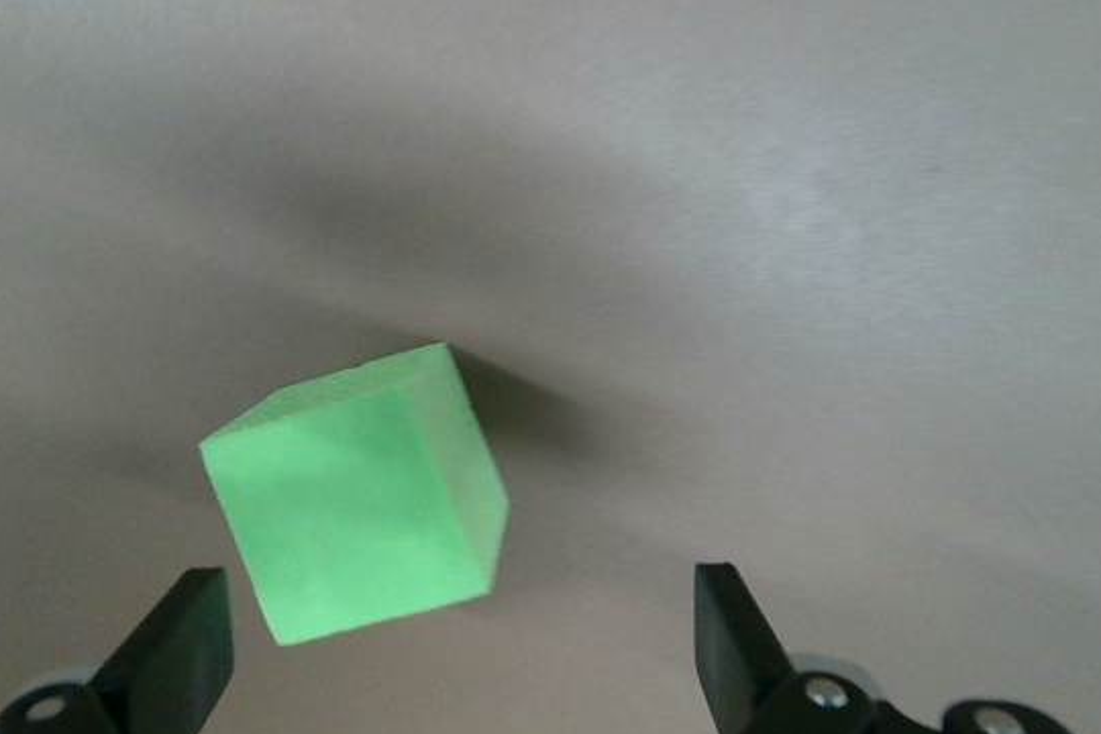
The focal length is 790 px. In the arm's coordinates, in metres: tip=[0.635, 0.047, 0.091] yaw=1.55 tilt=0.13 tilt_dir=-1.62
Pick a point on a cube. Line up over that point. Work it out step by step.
Cube: at (357, 494)
Spot straight below the gripper: (517, 441)
Offset right in the picture ≈ -0.032 m
Offset up in the picture ≈ 0.006 m, after correcting for the viewing angle (in raw pixels, the point is below the landing spot)
Picture right, in the arm's axes = (cos(yaw), sin(yaw)) = (cos(1.55), sin(1.55)) = (0.021, 1.000)
Picture up, in the arm's axes = (-sin(yaw), cos(yaw)) = (-1.000, 0.021)
Move = offset right × picture right + offset up × picture up = -0.032 × (0.021, 1.000) + 0.006 × (-1.000, 0.021) = (-0.007, -0.032) m
Target = tip + move = (0.635, 0.047) + (-0.007, -0.032) = (0.628, 0.015) m
Length of the move = √((-0.007)² + (-0.032)²) = 0.033 m
Lined up to begin with (within 0.02 m)? 0.033 ≥ 0.02, so no
